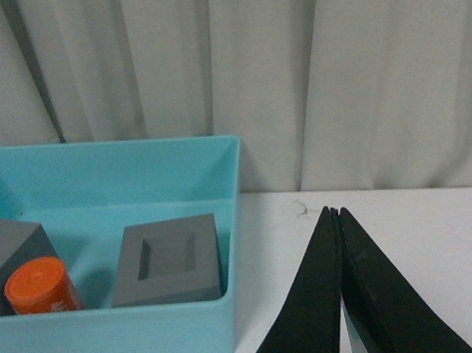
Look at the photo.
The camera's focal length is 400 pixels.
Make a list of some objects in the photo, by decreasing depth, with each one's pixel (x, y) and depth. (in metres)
1. gray block: [175, 260]; 0.374 m
2. orange cylinder: [41, 284]; 0.341 m

